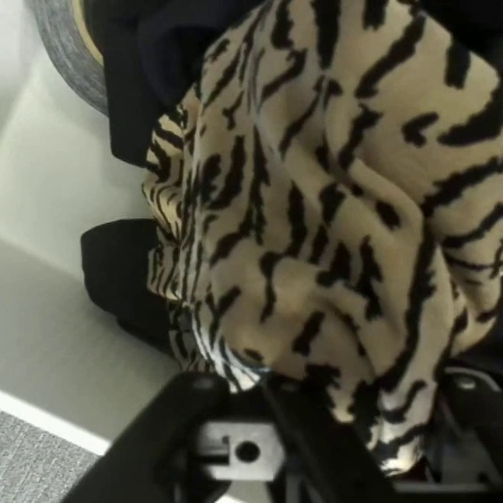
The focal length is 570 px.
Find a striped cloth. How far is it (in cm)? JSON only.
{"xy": [329, 253], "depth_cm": 12.8}
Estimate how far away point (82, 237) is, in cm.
31.5
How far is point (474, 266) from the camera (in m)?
0.13
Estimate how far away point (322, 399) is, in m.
0.13
